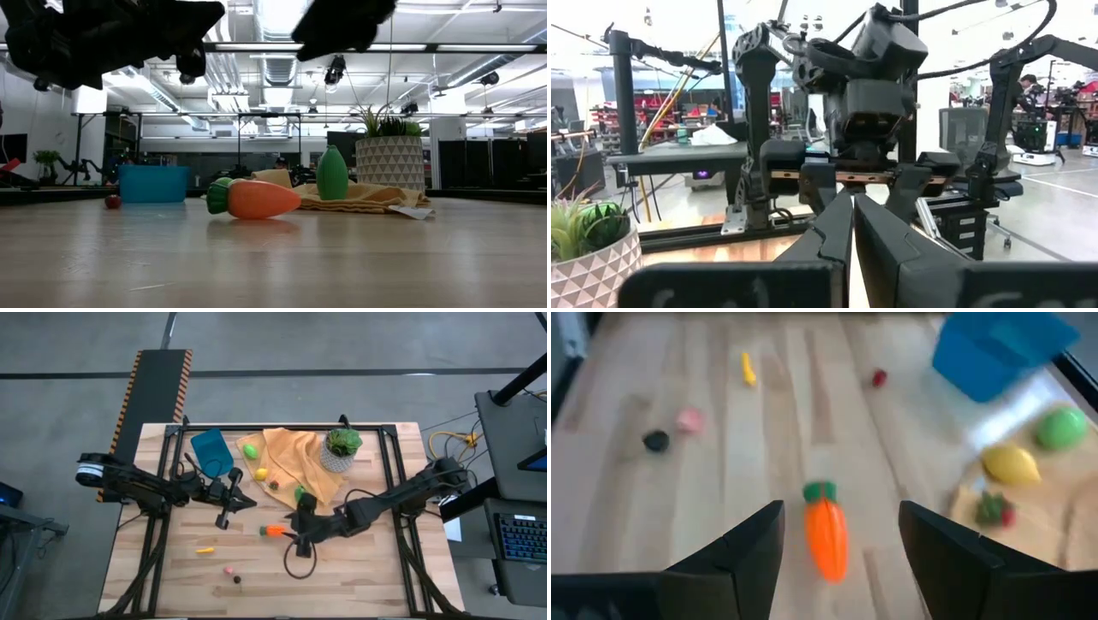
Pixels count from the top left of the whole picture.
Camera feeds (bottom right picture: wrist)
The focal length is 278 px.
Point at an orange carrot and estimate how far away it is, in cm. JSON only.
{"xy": [826, 532], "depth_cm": 24.1}
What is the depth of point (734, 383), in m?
0.375
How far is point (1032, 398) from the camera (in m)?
0.416
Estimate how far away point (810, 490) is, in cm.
26.3
